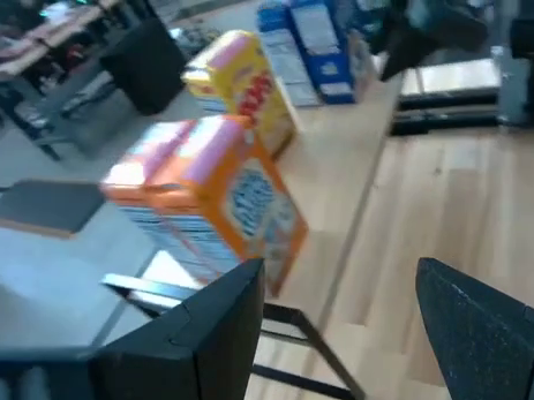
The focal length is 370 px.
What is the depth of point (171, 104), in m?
3.290
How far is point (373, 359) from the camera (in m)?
0.384
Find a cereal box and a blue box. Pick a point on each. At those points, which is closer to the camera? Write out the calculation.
Cereal box: pixel (141, 161), depth ≈ 25.3 cm
Blue box: pixel (338, 55), depth ≈ 39.4 cm
Compare the depths: 25.3 < 39.4
Answer: cereal box
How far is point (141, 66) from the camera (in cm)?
303.3
